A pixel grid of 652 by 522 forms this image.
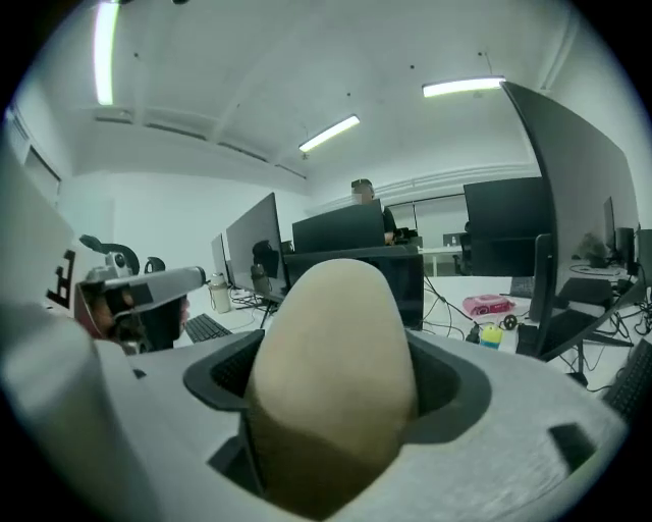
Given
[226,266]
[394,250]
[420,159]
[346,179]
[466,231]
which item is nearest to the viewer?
[394,250]

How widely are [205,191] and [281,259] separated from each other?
2.878 metres

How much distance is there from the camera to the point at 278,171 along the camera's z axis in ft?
11.523

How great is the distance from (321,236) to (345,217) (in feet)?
0.606

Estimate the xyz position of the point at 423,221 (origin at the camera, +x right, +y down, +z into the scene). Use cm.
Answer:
(201.2, -74.0, 286.0)

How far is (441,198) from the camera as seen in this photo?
252.6cm

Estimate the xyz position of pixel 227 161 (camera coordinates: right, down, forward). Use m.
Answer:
(-2.013, -1.941, 2.501)

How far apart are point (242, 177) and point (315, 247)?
9.728ft

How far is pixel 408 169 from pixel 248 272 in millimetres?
3274

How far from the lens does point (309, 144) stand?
7.598ft

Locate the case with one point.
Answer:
(488, 305)

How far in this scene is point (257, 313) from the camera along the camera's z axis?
0.682 metres

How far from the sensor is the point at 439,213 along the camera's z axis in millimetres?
2617

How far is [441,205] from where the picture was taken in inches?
100.67

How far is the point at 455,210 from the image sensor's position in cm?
238.7

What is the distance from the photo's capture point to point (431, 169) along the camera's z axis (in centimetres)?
231.5

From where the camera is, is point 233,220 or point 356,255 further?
point 233,220

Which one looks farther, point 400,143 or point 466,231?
point 400,143
